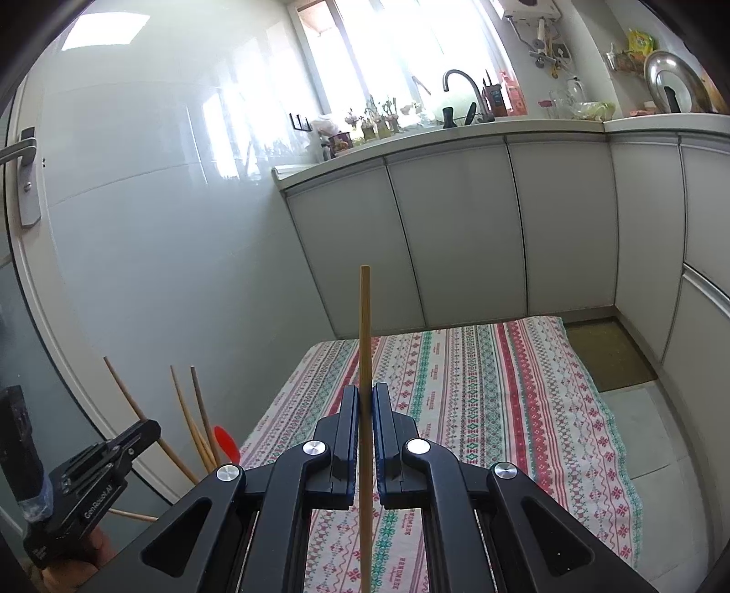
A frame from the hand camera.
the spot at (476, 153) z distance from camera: 72.6 centimetres
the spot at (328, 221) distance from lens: 98.1 centimetres
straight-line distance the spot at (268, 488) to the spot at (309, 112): 162.5 centimetres
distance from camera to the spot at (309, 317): 107.4 centimetres
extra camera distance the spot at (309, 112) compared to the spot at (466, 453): 83.6 centimetres
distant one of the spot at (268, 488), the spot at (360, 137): the spot at (360, 137)
